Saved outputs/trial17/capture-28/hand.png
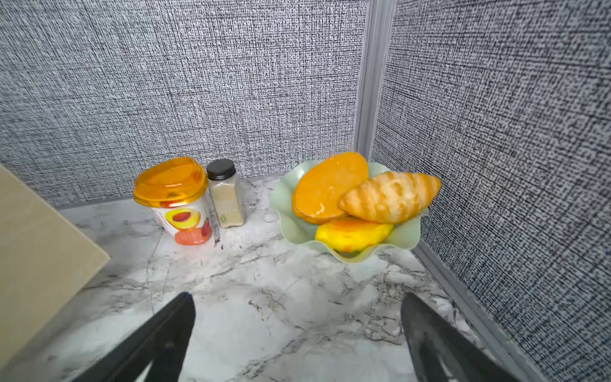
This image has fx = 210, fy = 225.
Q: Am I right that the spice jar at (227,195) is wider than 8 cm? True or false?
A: false
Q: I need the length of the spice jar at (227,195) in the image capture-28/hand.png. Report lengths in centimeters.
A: Somewhere around 11.1 cm.
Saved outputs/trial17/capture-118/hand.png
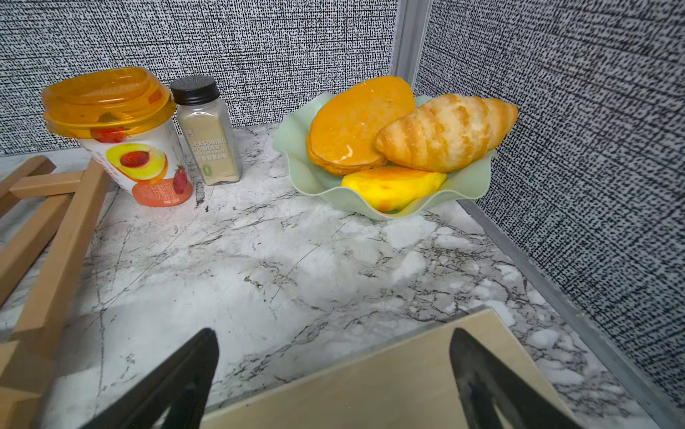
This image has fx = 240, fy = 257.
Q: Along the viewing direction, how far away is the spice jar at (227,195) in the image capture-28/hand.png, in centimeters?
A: Depth: 34.2 cm.
